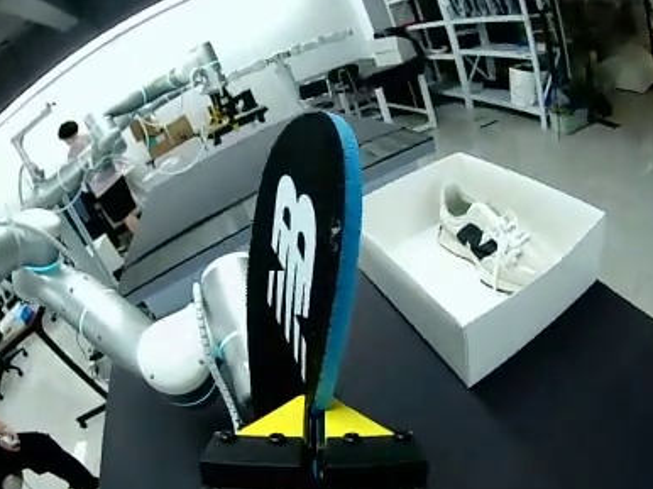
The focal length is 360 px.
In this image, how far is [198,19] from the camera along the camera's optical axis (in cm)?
354.1

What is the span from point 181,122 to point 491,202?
13.530ft

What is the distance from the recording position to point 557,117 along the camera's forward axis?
2451mm

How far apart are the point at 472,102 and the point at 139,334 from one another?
4.136 m

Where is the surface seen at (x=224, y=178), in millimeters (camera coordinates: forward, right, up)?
(1698, -505, 332)

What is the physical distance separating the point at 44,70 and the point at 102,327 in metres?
4.756

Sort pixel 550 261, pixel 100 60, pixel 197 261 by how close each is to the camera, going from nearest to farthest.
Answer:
pixel 550 261
pixel 197 261
pixel 100 60

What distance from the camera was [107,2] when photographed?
3039 mm

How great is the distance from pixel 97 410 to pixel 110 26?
423.8cm

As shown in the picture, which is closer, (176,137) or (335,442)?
(335,442)

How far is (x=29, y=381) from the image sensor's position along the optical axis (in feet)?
7.664

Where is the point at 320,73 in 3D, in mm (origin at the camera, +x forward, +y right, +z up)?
(3719, -56, 1948)

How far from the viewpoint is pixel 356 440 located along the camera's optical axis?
81 millimetres

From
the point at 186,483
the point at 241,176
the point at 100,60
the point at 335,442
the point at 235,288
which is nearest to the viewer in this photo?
the point at 335,442

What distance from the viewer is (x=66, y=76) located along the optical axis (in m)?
3.289

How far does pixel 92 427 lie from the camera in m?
1.648

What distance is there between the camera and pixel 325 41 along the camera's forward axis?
3.484 metres

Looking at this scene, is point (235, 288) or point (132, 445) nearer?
point (235, 288)

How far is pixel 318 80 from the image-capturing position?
3498 millimetres

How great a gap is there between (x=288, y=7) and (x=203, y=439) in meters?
4.637

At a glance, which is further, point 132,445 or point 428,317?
point 132,445

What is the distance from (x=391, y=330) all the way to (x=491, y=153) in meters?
2.582

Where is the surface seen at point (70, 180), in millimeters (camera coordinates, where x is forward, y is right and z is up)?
(1370, -1227, 332)
